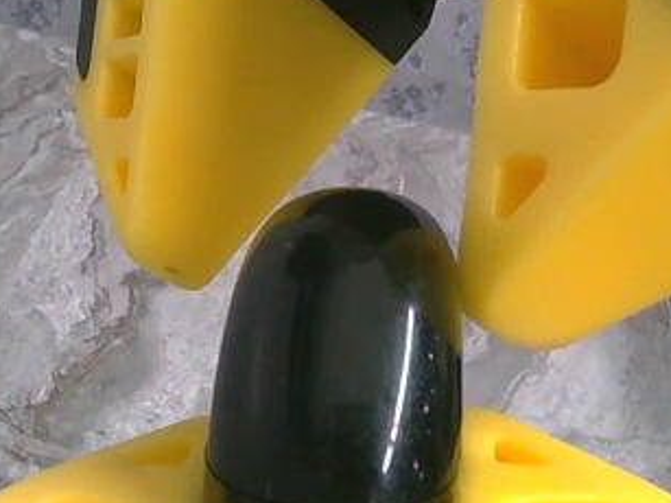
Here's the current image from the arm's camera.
[INFO] less depth (point 398,189 vs point 385,471): Point 385,471
[INFO] front-most of point 51,165, the charging case near 335,385: The charging case near 335,385
[INFO] depth reading for point 81,285: 47.6 centimetres
[INFO] real distance the charging case near 335,385 to point 300,158: 8.5 centimetres
[INFO] point 549,106 z-depth: 7.8 centimetres
